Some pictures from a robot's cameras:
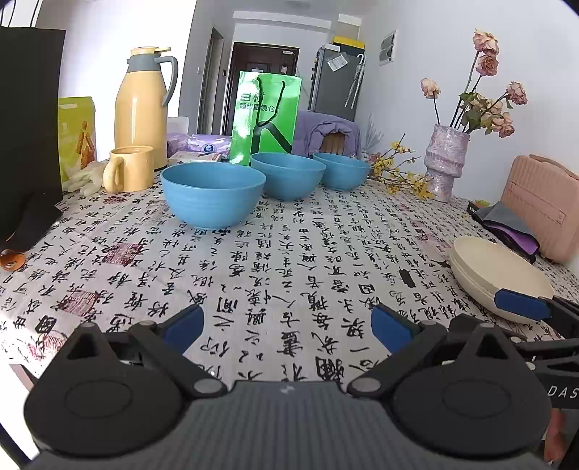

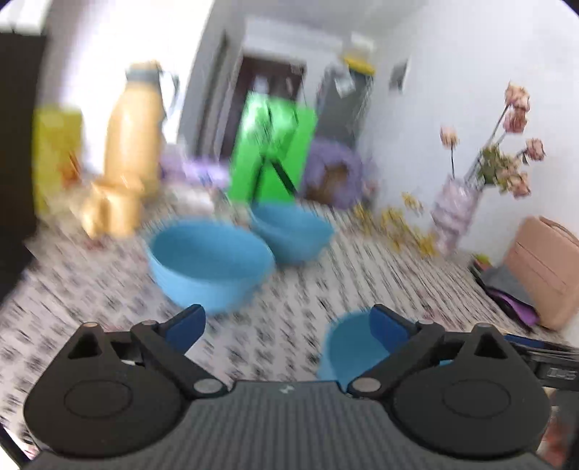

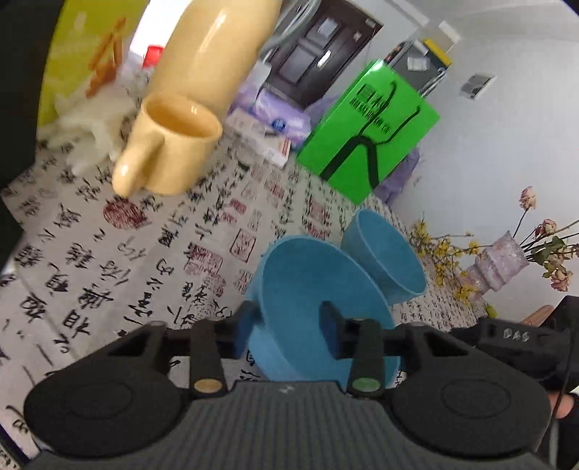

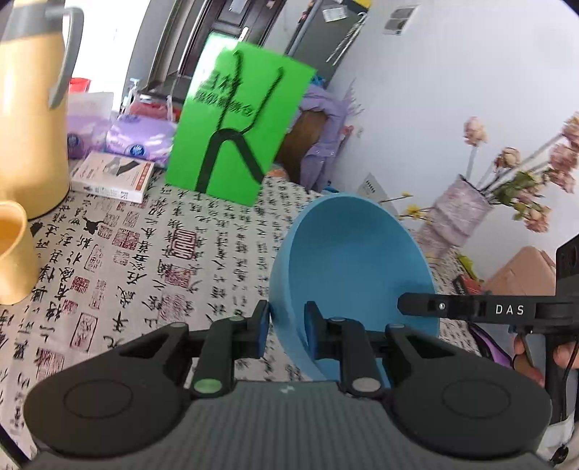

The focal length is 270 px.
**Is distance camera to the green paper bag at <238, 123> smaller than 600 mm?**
yes

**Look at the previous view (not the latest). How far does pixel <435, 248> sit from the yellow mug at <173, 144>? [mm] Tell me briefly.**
approx 639 mm

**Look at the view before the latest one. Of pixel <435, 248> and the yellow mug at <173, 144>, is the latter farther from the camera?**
no

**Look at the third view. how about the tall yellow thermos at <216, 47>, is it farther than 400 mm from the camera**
no

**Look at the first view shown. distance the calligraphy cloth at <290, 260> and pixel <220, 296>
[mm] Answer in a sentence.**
My estimate is 104 mm.

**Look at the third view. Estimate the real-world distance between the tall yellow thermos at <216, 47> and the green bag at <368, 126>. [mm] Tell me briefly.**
Approximately 318 mm.

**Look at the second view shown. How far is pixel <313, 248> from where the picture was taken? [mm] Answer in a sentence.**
That's 420 mm.

